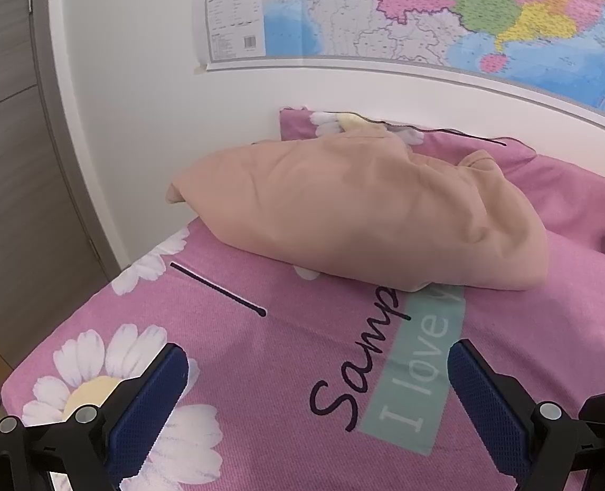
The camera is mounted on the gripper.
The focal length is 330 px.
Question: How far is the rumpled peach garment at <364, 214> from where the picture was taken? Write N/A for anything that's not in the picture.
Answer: 0.267 m

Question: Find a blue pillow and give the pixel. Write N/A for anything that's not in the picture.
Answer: N/A

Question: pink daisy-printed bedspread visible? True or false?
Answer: true

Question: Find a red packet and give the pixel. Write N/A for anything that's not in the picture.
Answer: N/A

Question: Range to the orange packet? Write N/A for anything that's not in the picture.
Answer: N/A

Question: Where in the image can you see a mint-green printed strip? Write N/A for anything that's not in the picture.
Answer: <423, 366>

